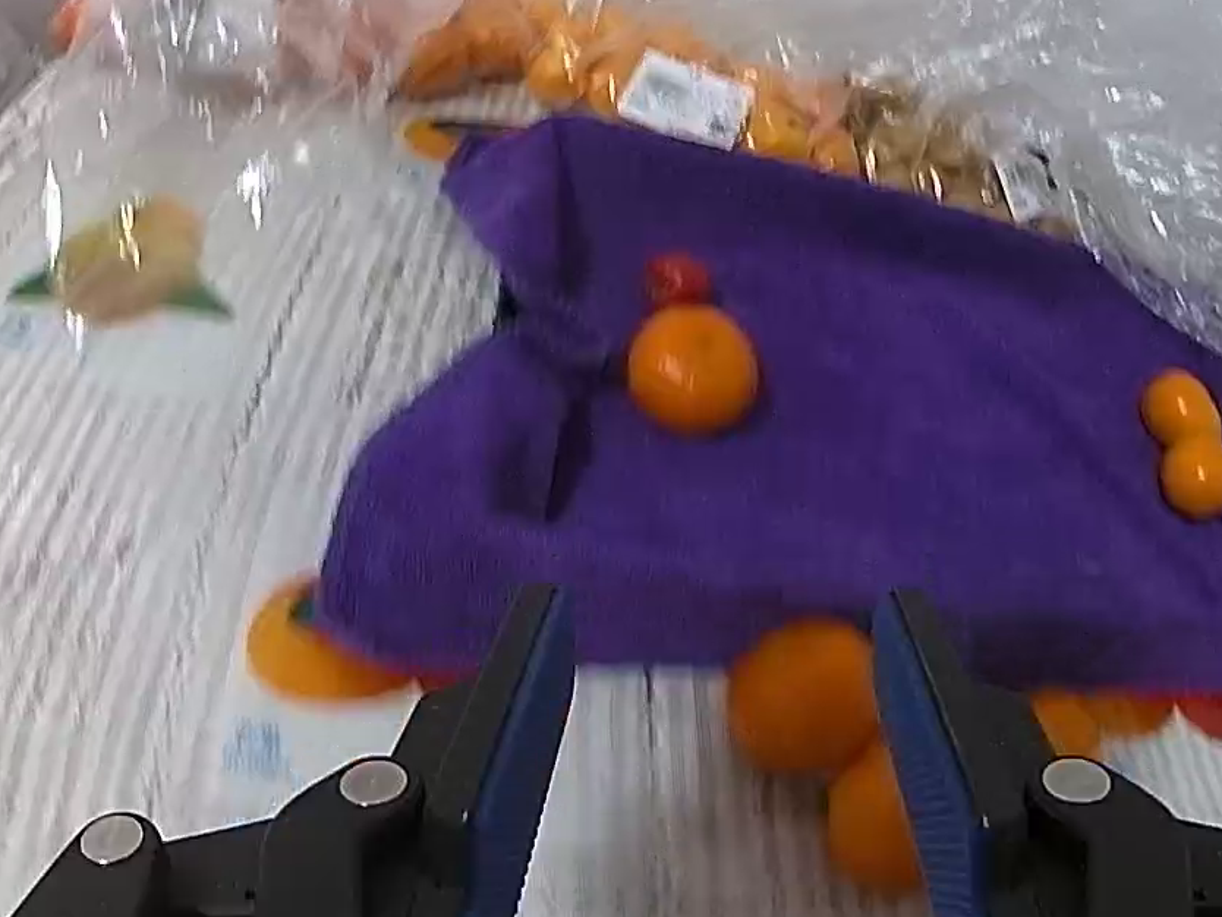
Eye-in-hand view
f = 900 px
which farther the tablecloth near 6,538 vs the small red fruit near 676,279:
The small red fruit.
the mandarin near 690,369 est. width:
0.04 meters.
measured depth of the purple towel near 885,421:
0.33 meters.
